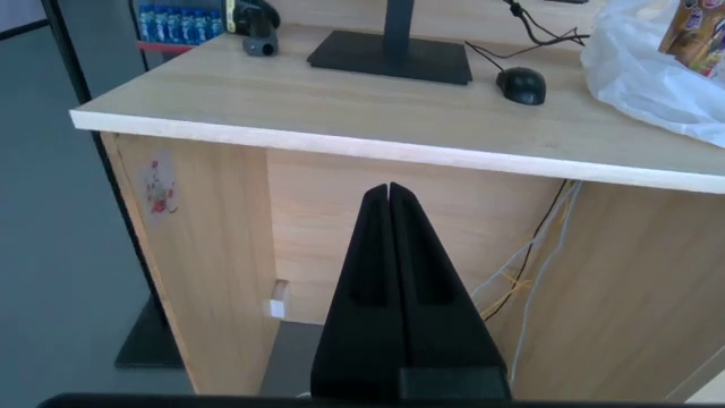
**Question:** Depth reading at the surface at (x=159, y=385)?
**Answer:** 100.1 cm

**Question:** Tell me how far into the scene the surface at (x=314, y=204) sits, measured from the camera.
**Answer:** 95.4 cm

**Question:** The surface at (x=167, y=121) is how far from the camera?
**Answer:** 36.8 cm

